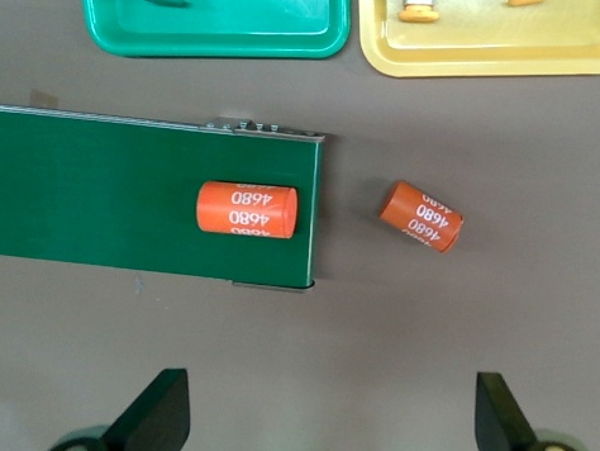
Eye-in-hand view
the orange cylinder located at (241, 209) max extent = 9.0 centimeters
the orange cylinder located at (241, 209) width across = 4.8 centimeters
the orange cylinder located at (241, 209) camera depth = 44.5 centimeters
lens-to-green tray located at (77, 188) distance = 47.0 centimeters
